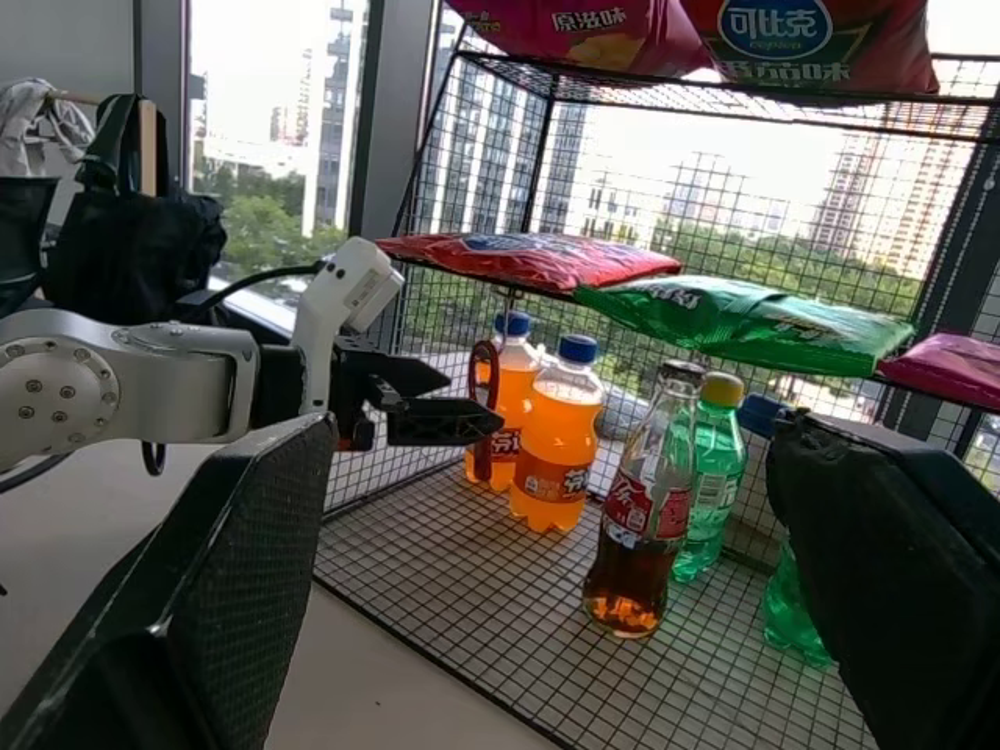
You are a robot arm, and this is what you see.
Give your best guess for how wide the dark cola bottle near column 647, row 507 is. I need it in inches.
1.9
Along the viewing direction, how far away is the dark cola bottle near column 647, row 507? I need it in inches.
14.5
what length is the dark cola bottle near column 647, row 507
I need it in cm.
16.4
